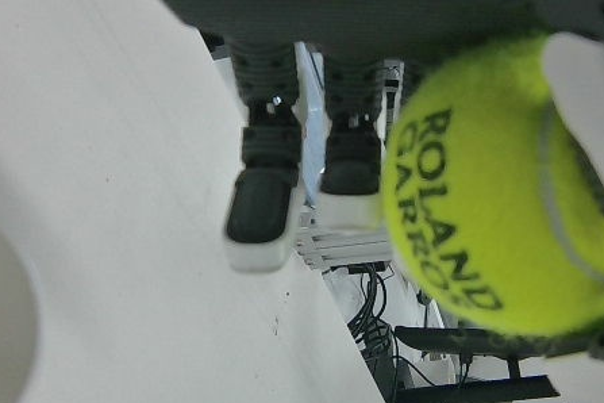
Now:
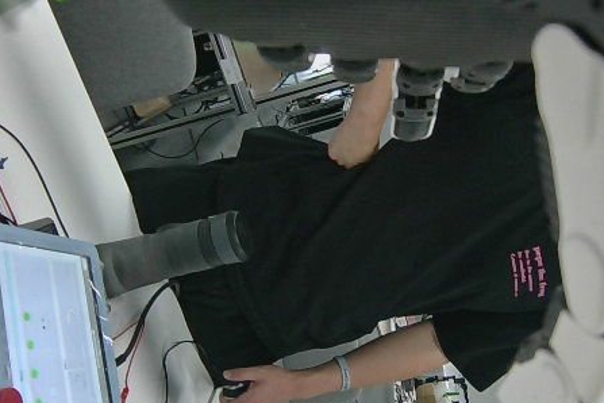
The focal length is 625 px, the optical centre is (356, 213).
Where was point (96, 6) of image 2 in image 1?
out of view
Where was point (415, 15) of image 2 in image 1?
on the gripper
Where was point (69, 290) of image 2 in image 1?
out of view
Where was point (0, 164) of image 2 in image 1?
out of view
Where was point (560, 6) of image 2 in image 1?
on the gripper
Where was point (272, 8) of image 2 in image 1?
on the gripper
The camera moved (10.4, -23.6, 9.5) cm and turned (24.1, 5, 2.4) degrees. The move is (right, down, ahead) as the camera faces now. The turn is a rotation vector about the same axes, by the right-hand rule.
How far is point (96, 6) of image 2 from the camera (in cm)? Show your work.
Match in image 1: out of view, so can't triangulate
Estimated depth ≈ 121.4 cm
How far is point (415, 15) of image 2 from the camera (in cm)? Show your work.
Match in image 1: it moves with the camera, so can't triangulate
Estimated depth ≈ 9.6 cm
